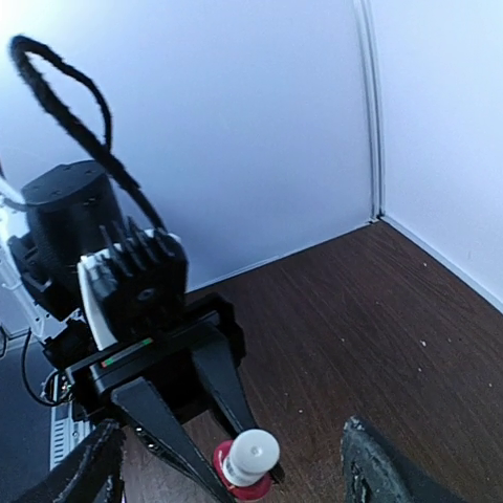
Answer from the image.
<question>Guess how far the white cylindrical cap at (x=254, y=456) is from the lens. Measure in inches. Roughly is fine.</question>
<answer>4 inches</answer>
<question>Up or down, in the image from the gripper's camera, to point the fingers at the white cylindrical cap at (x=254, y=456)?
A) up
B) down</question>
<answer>B</answer>
